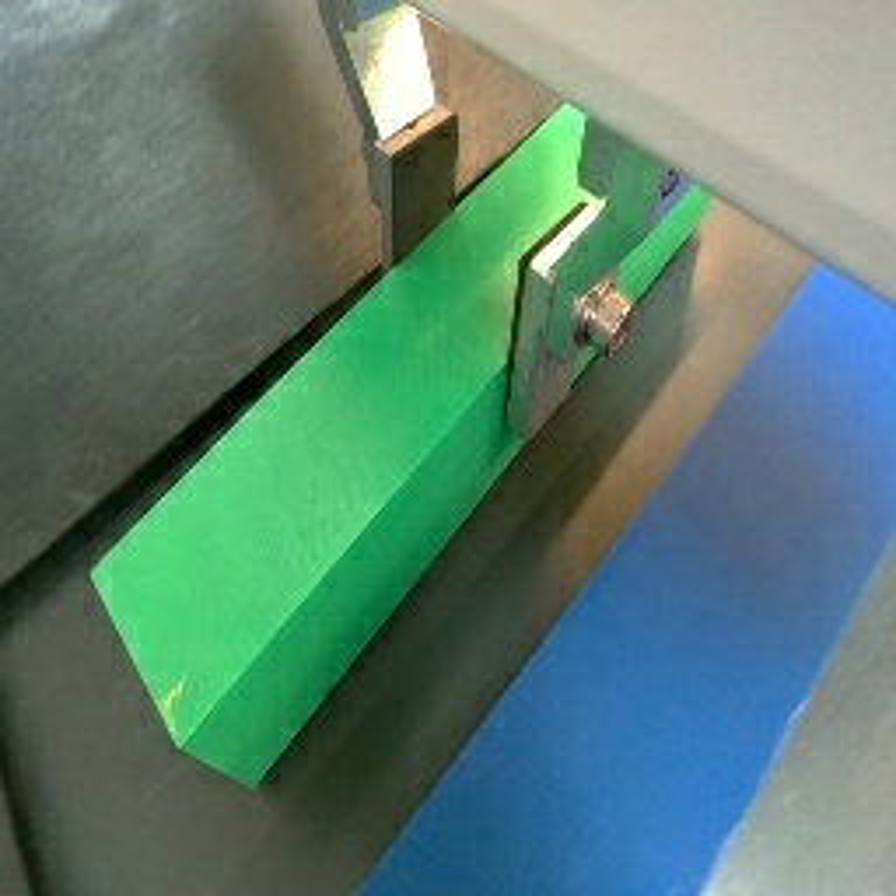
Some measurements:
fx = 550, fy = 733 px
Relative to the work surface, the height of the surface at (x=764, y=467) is 4 cm.
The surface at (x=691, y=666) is 4 cm above the work surface.
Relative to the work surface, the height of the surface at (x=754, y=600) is 4 cm.
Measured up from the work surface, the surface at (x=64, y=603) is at 0 cm.
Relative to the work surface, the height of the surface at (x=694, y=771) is 4 cm.
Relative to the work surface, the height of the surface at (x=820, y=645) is 4 cm.
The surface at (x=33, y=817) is 0 cm above the work surface.
